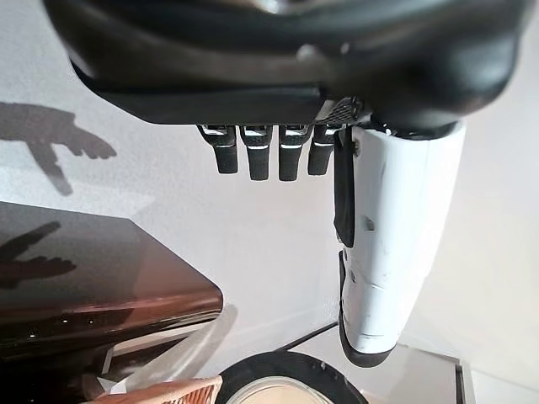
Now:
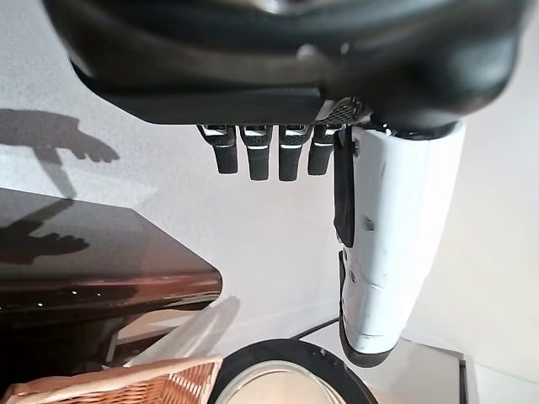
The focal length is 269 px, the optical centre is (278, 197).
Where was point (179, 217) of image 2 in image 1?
[177, 226]
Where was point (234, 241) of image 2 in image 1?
[232, 249]
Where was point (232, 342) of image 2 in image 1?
[230, 350]
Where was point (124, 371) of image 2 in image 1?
[122, 400]
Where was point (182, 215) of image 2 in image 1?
[180, 224]
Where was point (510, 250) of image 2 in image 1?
[509, 258]
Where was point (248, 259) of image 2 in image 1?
[246, 266]
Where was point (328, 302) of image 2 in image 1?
[327, 306]
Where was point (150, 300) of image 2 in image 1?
[145, 324]
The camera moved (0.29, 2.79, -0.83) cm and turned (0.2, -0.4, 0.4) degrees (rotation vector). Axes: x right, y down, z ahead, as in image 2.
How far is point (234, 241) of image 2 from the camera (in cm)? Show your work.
Match in image 1: (232, 249)
Lens distortion: small
With the camera's turn undone = (232, 249) rotated by (-0.2, 0.4, -0.4) degrees = (234, 250)
Parallax in y = 250 - 241 = 9 px, too small to triangulate
Depth by eye: about 89.5 cm
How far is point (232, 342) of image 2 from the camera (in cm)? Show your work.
Match in image 1: (230, 350)
Lens distortion: small
With the camera's turn undone = (230, 350) rotated by (-0.2, 0.4, -0.4) degrees = (233, 351)
Parallax in y = 351 - 342 = 9 px, too small to triangulate
Depth by eye: about 94.6 cm
